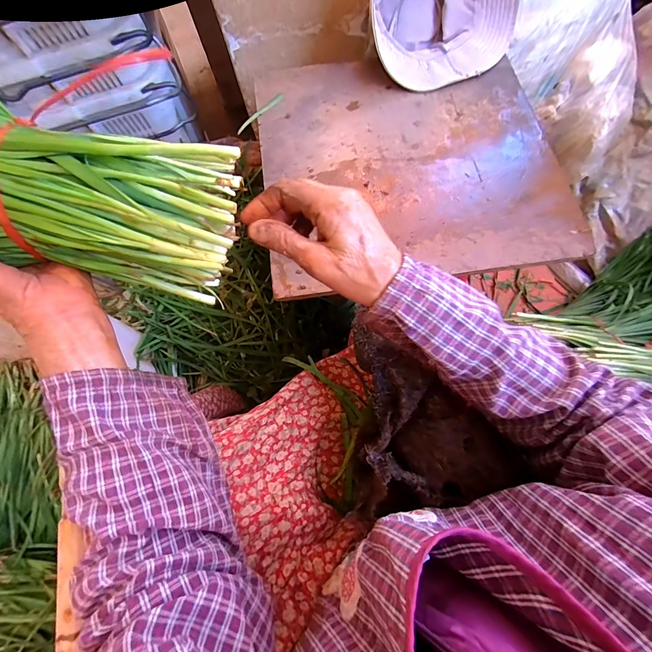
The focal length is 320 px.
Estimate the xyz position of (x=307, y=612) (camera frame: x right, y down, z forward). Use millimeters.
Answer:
(-19, 288, 318)

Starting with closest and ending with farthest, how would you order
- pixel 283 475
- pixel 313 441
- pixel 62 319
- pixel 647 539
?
pixel 647 539
pixel 62 319
pixel 283 475
pixel 313 441

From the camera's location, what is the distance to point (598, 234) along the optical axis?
2.577ft

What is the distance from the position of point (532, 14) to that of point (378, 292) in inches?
31.06

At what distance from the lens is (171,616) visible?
196 mm

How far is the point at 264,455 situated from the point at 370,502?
0.419ft

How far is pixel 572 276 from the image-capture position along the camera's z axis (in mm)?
815

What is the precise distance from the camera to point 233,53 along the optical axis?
61.8 cm

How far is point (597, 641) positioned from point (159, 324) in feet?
2.348

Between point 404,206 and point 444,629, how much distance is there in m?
0.448

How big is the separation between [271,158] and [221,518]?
47.8 cm

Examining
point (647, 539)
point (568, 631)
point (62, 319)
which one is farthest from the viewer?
point (62, 319)

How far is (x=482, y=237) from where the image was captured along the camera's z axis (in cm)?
44.2

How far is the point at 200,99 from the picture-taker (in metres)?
1.148

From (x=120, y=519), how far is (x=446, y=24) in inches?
35.69

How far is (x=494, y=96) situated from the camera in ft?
1.787

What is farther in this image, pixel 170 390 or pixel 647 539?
pixel 170 390

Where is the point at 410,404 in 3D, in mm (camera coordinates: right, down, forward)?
(85, 79, 321)

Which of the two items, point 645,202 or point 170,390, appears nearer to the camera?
point 170,390

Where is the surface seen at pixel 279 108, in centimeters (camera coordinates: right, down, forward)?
(-7.7, -36.5, 53.0)

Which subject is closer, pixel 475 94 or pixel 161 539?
pixel 161 539

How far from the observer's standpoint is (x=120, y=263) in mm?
250

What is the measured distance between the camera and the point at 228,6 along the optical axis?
55.1 cm
